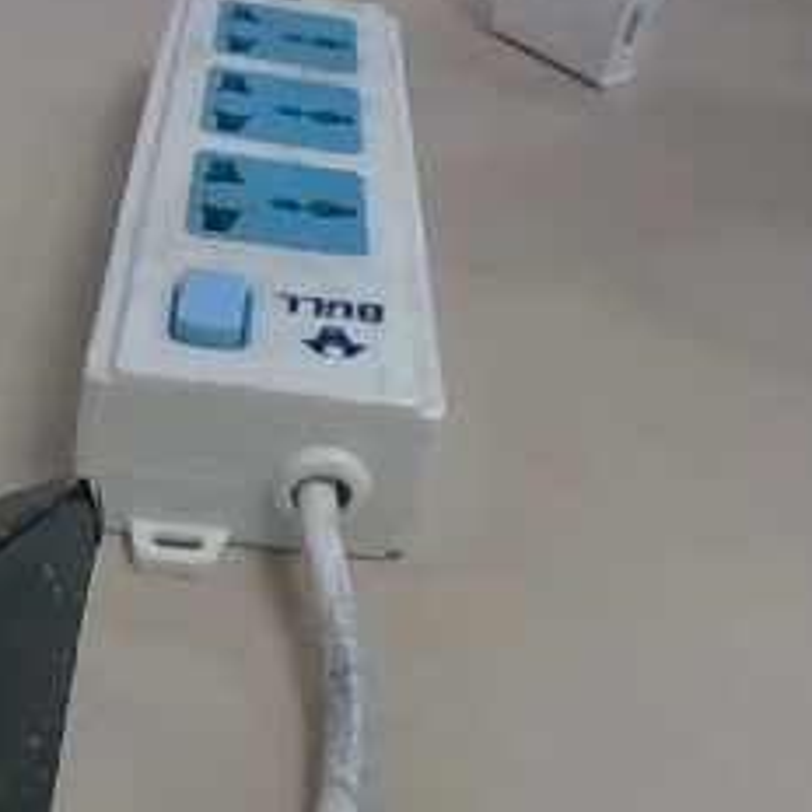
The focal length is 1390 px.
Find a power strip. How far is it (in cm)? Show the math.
Location: (260, 355)
Opposite edges: (110, 265), (432, 311)
Span in pixels = sqrt((432 - 110)**2 + (311 - 265)**2) = 325 px
Physical span ~ 5.4 cm
Depth = focal length * physical span / span in pixels = 1390 * 5.4 / 325 = 23.1 cm
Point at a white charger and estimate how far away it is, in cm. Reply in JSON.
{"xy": [579, 1], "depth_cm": 39.9}
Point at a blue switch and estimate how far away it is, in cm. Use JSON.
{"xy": [215, 299], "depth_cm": 21.6}
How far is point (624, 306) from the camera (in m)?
0.323
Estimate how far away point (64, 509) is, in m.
0.097
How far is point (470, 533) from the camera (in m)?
0.247
